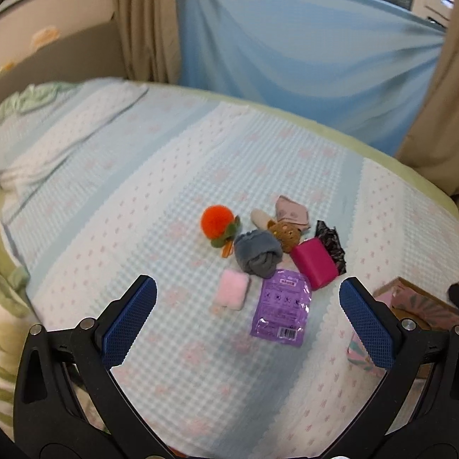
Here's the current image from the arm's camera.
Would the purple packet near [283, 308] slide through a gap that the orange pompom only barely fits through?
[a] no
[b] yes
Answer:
[a]
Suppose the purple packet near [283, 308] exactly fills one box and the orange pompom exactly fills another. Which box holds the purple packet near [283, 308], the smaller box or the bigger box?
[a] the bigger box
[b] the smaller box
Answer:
[a]
